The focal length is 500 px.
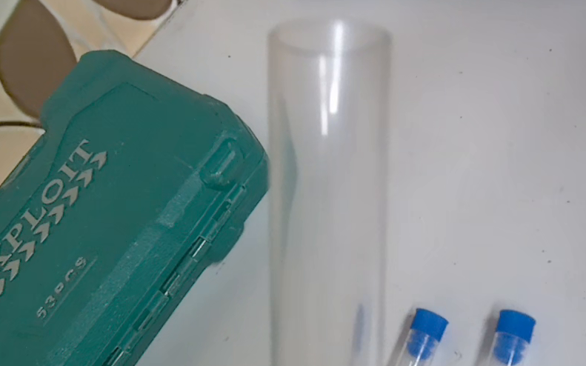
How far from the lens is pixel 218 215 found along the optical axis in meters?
0.286

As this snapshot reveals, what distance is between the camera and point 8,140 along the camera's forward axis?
45.6 cm

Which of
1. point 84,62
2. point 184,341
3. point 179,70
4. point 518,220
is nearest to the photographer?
point 518,220

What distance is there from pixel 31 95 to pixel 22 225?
17.4cm

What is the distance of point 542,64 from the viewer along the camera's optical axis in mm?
283

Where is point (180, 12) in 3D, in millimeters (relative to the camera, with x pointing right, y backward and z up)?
(-97, -474, 136)

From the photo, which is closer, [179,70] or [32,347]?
[32,347]

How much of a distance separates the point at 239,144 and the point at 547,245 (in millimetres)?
168

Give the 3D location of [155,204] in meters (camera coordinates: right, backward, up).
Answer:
(-0.074, -0.278, -0.013)

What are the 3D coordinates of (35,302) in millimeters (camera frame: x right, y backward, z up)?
(-141, -279, -63)

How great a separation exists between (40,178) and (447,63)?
26.8cm

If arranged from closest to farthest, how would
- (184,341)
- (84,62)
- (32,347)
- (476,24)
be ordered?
(32,347) < (184,341) < (476,24) < (84,62)

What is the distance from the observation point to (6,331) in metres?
0.277

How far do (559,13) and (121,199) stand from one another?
272 mm

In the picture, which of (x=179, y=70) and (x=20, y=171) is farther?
(x=179, y=70)

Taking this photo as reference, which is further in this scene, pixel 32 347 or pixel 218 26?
pixel 218 26

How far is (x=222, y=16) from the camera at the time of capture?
442 millimetres

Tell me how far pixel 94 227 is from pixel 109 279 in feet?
0.123

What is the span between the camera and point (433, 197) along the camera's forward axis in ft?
0.881

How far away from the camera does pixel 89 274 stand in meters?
0.271

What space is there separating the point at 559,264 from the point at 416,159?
3.78 inches

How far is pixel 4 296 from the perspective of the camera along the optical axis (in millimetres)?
294

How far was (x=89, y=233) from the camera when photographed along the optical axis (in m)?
0.289
